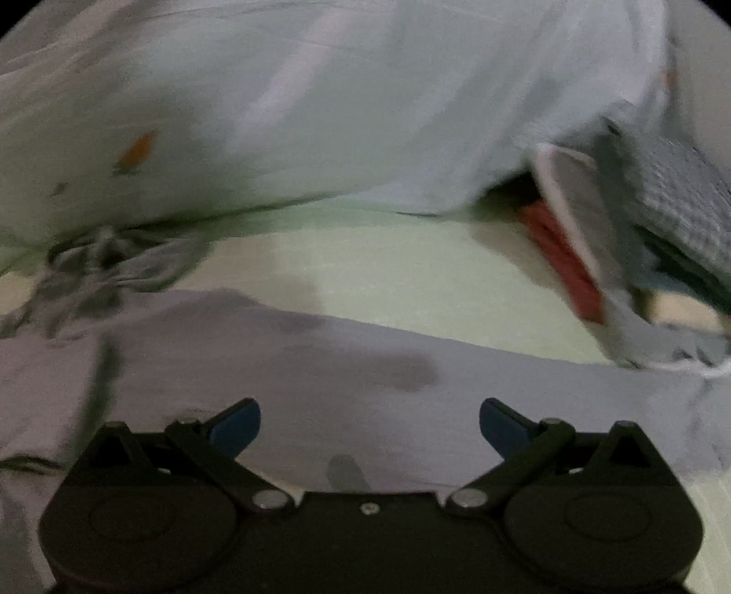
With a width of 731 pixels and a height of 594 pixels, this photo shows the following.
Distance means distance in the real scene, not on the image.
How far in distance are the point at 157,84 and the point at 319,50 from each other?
0.537ft

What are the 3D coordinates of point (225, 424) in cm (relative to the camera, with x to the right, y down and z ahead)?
(-4.6, 3.3, 9.8)

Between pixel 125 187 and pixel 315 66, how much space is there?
10.28 inches

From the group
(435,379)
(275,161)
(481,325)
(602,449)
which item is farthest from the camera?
(275,161)

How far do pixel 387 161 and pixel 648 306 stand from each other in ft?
1.092

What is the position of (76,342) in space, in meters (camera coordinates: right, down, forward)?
(-0.238, 0.018, 0.201)

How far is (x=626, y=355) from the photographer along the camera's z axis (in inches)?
9.88

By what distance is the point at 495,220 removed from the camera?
0.418m

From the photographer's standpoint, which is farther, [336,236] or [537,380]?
[336,236]

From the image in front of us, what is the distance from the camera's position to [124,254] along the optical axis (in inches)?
11.75

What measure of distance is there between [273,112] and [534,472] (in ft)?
1.220

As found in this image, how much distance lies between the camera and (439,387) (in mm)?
228

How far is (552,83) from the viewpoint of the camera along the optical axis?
1.022ft

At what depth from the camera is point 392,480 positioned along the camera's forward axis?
0.178 metres

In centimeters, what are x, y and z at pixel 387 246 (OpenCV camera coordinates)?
(1.7, -7.7, 35.3)

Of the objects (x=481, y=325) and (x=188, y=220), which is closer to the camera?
(x=481, y=325)

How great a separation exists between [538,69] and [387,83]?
0.196 meters

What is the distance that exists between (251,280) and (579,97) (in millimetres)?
459

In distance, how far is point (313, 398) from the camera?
0.706 feet

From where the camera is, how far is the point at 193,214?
0.387m

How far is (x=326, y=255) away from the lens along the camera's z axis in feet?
1.093

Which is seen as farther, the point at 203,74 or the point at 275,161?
the point at 275,161

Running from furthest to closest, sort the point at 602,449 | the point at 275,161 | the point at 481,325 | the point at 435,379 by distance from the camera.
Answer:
the point at 275,161
the point at 481,325
the point at 435,379
the point at 602,449
